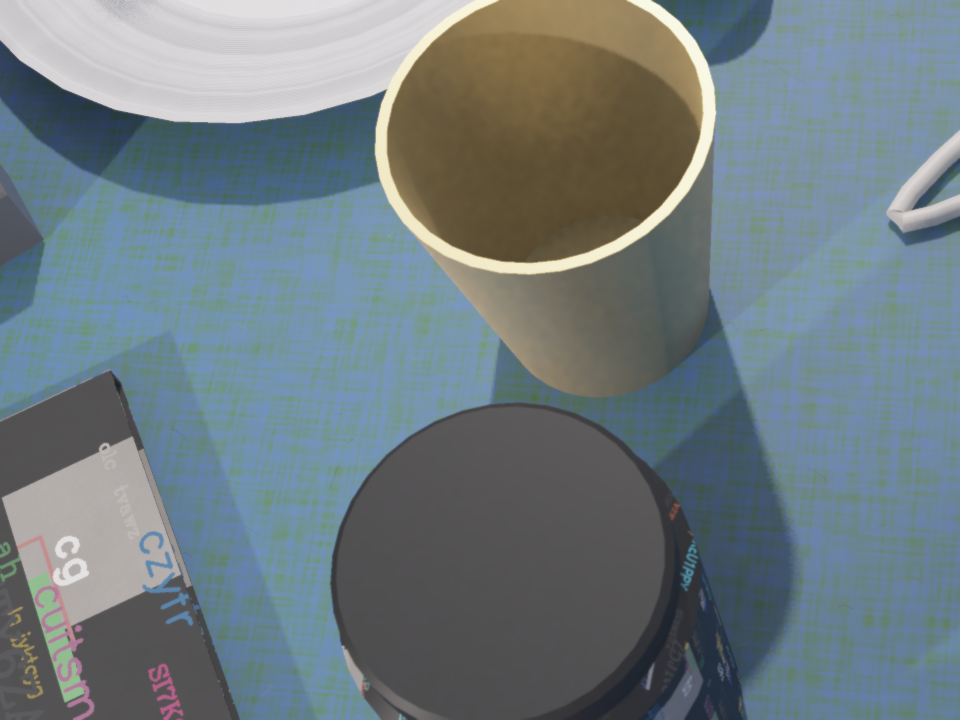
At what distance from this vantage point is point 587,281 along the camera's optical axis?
1.730 feet

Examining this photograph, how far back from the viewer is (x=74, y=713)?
0.596 metres

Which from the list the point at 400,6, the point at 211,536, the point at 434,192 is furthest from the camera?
the point at 400,6

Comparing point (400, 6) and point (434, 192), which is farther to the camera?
point (400, 6)

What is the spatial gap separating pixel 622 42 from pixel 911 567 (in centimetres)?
16.8

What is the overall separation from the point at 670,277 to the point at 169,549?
177mm

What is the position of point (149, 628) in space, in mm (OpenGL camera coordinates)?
(-98, -80, -603)

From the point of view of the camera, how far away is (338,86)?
2.175ft

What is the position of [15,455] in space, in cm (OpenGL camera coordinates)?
(-14.6, -3.0, -64.0)

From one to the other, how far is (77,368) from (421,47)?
0.179 m

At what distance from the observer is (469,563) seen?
0.464 meters

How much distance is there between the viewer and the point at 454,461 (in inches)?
18.73

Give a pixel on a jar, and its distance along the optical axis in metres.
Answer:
[526,579], 0.459 metres

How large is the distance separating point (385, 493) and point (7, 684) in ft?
0.615

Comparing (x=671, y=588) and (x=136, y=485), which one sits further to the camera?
(x=136, y=485)

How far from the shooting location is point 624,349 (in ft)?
1.903

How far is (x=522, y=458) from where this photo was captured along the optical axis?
0.472 m

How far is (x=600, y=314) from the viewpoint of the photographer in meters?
0.551
